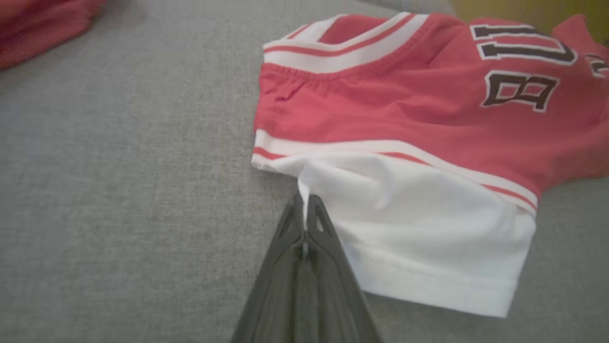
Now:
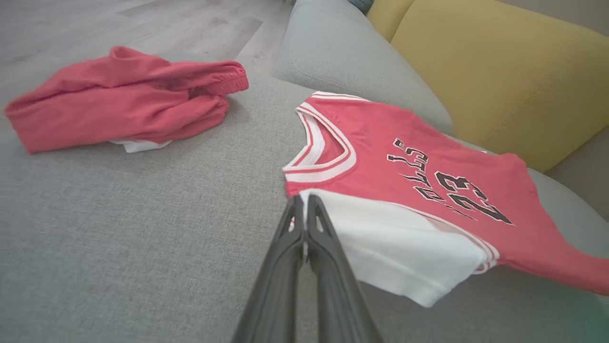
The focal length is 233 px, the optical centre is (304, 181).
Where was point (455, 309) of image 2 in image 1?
[539, 293]
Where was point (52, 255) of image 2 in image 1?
out of view
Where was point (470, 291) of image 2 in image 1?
[554, 254]
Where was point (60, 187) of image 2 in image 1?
out of view
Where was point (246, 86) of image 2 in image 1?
out of view
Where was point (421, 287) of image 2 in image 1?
moved
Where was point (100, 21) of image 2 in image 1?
out of view
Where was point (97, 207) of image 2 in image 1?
out of view
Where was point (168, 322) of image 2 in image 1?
out of view
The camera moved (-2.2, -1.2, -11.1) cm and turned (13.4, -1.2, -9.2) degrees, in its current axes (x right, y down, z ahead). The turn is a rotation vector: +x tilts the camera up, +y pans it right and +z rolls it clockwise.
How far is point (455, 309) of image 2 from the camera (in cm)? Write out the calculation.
Same point in image 1: (539, 293)
Lens distortion: too large to triangulate
Depth ≈ 20.8 cm
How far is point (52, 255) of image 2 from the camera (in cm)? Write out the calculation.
Same point in image 1: out of view, so can't triangulate
Depth ≈ 14.5 cm
